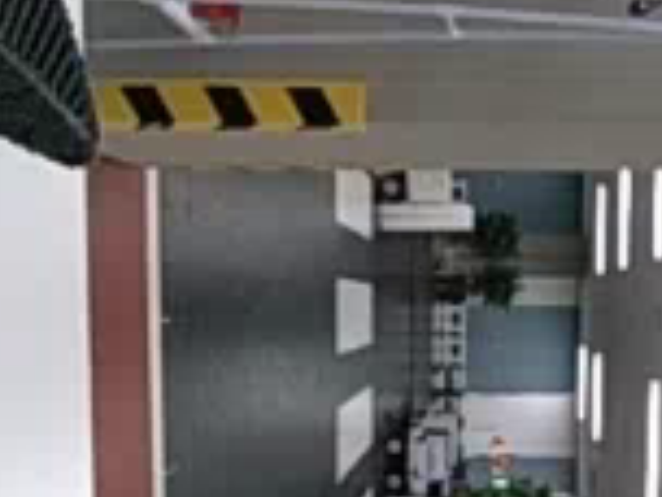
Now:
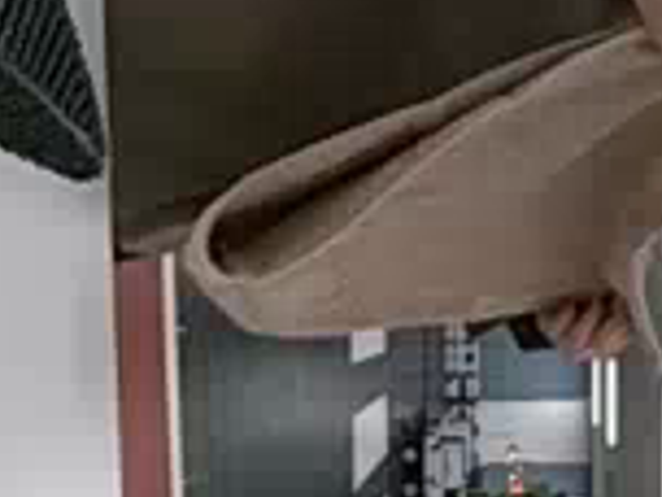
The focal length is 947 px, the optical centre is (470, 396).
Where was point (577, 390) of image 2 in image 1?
[563, 384]
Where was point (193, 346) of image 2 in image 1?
[177, 338]
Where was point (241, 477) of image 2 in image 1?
[224, 469]
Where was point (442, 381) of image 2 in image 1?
[428, 372]
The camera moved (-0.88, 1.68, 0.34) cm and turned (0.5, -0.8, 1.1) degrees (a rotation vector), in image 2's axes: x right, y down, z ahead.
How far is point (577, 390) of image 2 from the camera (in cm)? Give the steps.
Match in image 1: (563, 384)
Lens distortion: small
Without the rotation = (563, 384) rotated by (-0.5, 0.8, -1.1) degrees = (576, 390)
Shift in x = 576 - 577 = -1 px, too small to triangulate
Estimated depth ≈ 1187.6 cm
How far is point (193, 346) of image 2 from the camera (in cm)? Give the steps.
Match in image 1: (177, 338)
Lens distortion: small
Without the rotation = (177, 338) rotated by (-0.5, 0.8, -1.1) degrees = (191, 352)
Shift in y = 352 - 346 = 6 px, too small to triangulate
Estimated depth ≈ 337.8 cm
